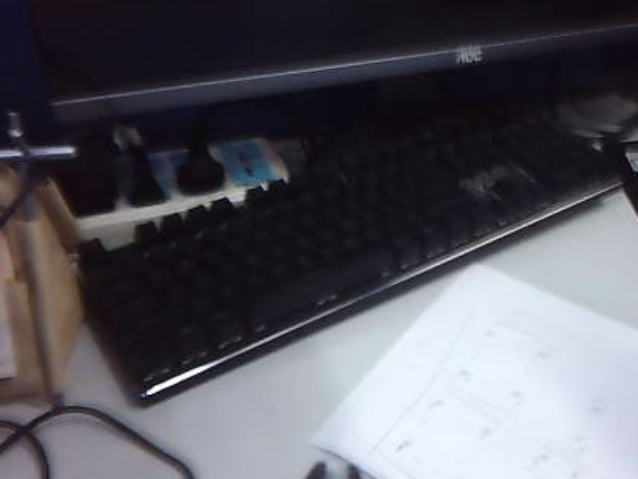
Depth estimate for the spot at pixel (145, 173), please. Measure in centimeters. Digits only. 56.8
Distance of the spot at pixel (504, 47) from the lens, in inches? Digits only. 22.1
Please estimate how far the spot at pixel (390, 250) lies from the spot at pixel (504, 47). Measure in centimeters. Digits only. 20.1
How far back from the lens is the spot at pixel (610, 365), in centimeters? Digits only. 45.9
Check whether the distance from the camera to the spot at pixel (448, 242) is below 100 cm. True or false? True.
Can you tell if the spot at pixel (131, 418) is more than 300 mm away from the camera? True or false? True.
